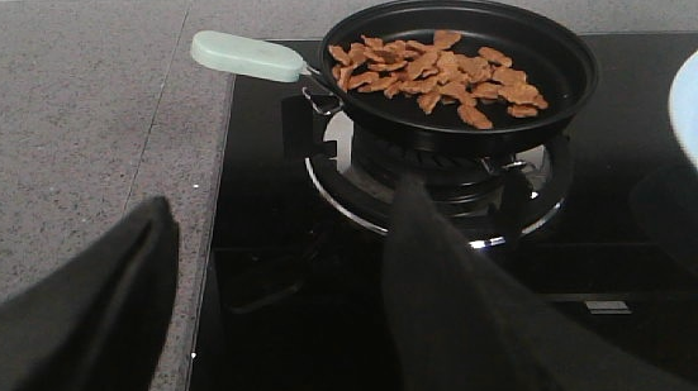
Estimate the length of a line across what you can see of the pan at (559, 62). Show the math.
Actual span ~ 19.7 cm
Edges: (256, 77), (597, 77)
Apparent span = 597 - 256 = 341 px
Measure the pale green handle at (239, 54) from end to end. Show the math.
Actual span ~ 6.5 cm
Edges: (191, 45), (304, 68)
Apparent span = sqrt((304 - 191)**2 + (68 - 45)**2) = 115 px
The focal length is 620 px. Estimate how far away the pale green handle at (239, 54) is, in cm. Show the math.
Distance = focal length * actual span / apparent span = 620 * 6.5 / 115 = 35.0 cm
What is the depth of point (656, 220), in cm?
38.7
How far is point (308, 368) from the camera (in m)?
0.310
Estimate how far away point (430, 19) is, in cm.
45.7
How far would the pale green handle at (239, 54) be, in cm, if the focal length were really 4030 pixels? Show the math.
Distance = focal length * actual span / apparent span = 4030 * 6.5 / 115 = 227.8 cm
